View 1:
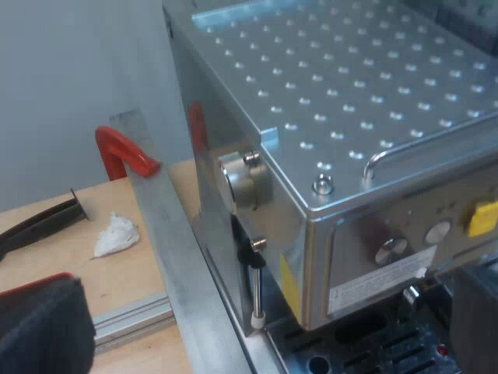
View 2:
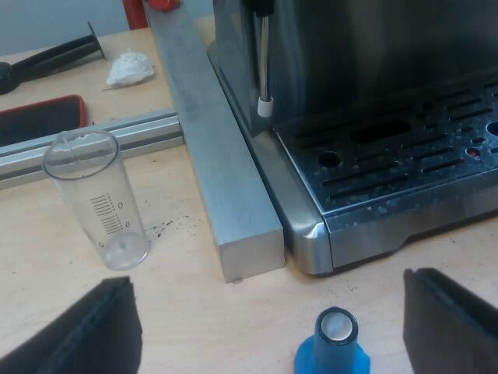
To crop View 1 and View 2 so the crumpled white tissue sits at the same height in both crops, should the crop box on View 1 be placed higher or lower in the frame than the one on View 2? Lower
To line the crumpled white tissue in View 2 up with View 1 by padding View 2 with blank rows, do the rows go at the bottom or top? Top
